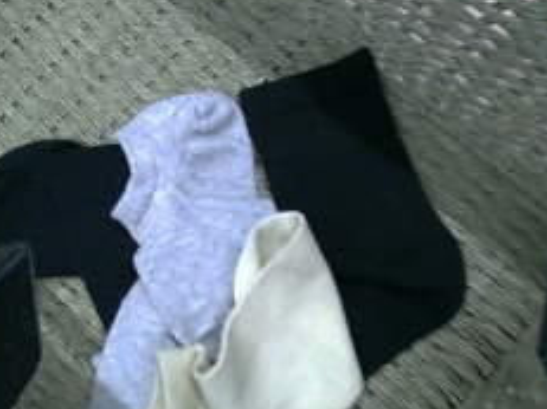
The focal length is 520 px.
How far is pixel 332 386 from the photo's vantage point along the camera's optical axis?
23.7 centimetres

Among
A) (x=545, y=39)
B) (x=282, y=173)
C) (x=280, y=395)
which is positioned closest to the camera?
(x=545, y=39)

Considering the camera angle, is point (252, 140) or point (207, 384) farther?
point (252, 140)

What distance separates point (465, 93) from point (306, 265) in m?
0.11

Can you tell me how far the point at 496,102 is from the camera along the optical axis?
233mm

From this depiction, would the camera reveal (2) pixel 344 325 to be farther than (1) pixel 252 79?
No

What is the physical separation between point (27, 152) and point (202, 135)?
9.4cm

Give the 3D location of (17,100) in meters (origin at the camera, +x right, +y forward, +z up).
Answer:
(-0.144, 0.284, 0.059)

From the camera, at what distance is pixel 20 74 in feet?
0.94

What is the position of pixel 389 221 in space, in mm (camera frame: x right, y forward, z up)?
(57, 260, -9)

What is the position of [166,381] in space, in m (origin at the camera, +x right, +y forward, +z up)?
(-0.046, 0.214, -0.076)

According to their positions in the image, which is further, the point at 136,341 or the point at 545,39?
the point at 136,341

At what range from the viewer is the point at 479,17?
0.20 m

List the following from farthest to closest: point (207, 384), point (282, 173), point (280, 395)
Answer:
point (282, 173) > point (280, 395) > point (207, 384)

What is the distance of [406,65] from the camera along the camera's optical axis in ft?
0.84

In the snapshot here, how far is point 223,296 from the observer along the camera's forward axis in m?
0.24

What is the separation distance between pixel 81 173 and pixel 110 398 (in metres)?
0.11

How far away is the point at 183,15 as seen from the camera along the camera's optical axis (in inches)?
11.55

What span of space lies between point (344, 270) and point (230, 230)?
5.9 cm

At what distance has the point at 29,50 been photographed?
0.952 ft

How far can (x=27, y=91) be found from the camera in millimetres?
286

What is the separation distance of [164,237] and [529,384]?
168 millimetres

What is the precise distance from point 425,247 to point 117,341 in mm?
155
